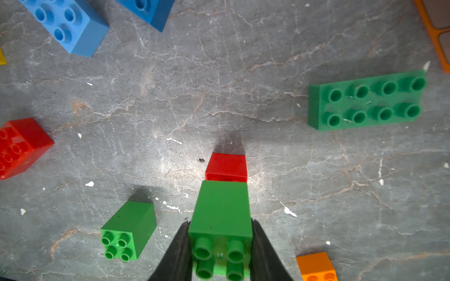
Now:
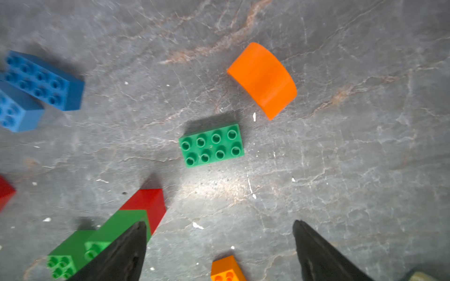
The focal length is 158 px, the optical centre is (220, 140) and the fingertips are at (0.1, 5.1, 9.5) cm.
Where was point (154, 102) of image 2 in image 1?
[278, 31]
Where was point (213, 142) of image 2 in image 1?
[383, 93]
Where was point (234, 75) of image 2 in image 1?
out of view
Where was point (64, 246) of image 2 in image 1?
[119, 218]
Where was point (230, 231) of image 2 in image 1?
[332, 223]
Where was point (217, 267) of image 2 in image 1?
[306, 265]
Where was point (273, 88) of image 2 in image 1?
out of view
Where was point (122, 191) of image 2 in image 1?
[199, 158]
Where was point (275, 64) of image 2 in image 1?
out of view
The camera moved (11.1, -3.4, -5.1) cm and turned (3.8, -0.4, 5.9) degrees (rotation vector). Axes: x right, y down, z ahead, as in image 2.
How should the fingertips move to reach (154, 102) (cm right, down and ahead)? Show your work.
Same point in image 1: (278, 31)
Lens distortion: small
With the camera's turn undone = (278, 31) rotated by (-3.8, 0.4, -5.9) degrees = (266, 40)
Disparity in x = 266 - 154 = 112 px
Pixels from centre = 266 - 220 = 46 px
Depth = (focal length * move right - pixels from centre * move ahead) / disparity = (158 * 11.1 - 46 * (-5.1)) / 112 = (1753.8 - (-234.6)) / 112 = 1988.4 / 112 = 17.8 cm
Right of the camera: about -7.4 cm
Down from the camera: about -4.0 cm
From the fingertips = (right, down, depth) - fingertips = (-7.4, -4.0, 17.8) - (0.1, 5.1, 9.5) = (-7.5, -9.1, 8.3) cm
Between the fingers? no
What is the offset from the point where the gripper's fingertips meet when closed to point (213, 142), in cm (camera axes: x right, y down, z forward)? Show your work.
Same point in image 1: (383, 93)
Lens distortion: small
With the camera's turn undone = (383, 93) rotated by (-3.8, 0.4, -5.9) degrees = (377, 88)
Disparity in x = 377 - 213 = 164 px
Pixels from centre = 377 - 220 = 157 px
Depth = (focal length * move right - pixels from centre * move ahead) / disparity = (158 * 11.1 - 157 * (-5.1)) / 164 = (1753.8 - (-800.7)) / 164 = 2554.5 / 164 = 15.6 cm
Right of the camera = (x - centre x) * depth / focal length = (213 - 220) * 15.6 / 158 = -0.7 cm
Down from the camera = (y - centre y) * depth / focal length = (142 - 140) * 15.6 / 158 = 0.2 cm
From the fingertips = (right, down, depth) - fingertips = (-0.7, 0.2, 15.6) - (0.1, 5.1, 9.5) = (-0.8, -4.9, 6.1) cm
Between the fingers? no
